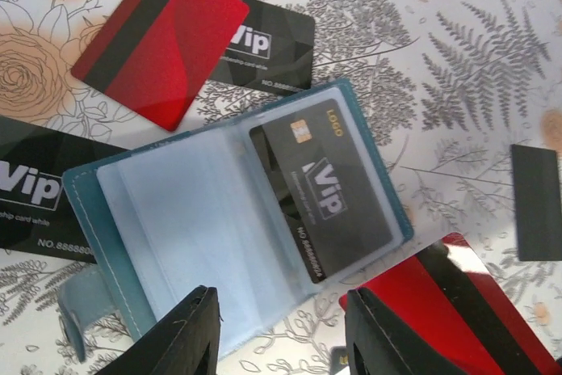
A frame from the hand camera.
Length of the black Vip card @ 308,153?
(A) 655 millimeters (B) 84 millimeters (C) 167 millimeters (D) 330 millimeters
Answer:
B
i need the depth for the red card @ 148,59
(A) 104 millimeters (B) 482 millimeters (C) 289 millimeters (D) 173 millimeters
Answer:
D
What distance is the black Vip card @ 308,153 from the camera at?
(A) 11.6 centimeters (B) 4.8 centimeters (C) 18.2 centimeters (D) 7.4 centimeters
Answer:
C
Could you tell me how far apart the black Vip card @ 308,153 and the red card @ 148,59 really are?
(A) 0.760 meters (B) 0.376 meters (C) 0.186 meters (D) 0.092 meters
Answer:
D
